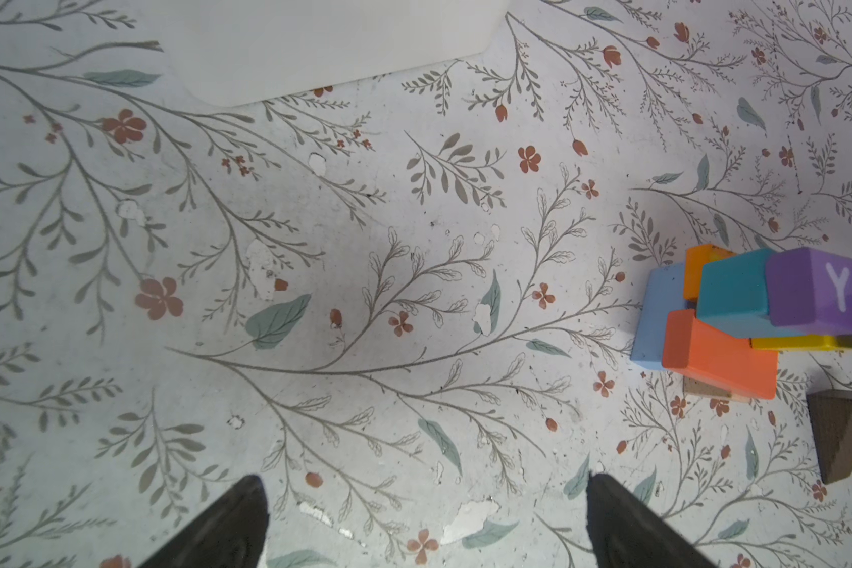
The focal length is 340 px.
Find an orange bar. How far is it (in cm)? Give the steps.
Pixel: (706, 355)
Edges: (665, 334), (776, 373)
Size in the image = √((776 − 665)² + (373 − 334)²) = 118 px
True size ≈ 6.2 cm
Distance from the camera = focal length × true size / size in the image = 340 × 6.2 / 118 = 17.9 cm
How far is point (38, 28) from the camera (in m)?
0.152
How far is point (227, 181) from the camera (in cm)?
16.4
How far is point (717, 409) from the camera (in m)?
0.226
